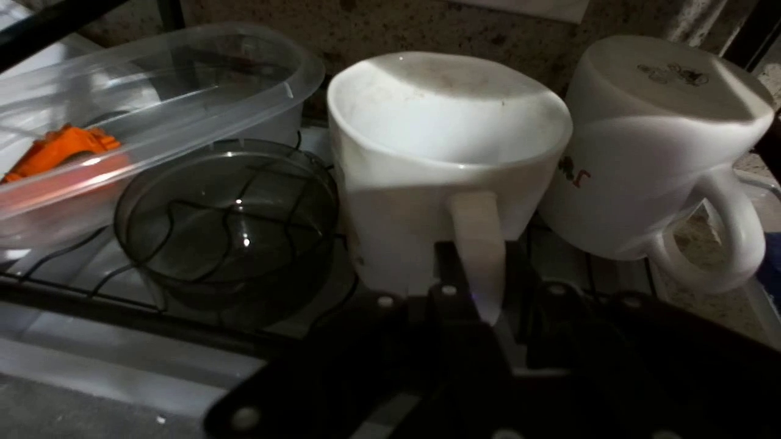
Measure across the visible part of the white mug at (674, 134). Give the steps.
Actual size ≈ 12.1 cm
Edges: (645, 255), (695, 49)
Size in the image = sqrt((695 - 645)^2 + (255 - 49)^2) = 212 px
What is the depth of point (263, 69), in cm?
34.5
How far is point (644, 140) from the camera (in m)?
0.218
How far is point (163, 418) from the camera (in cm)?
23.3
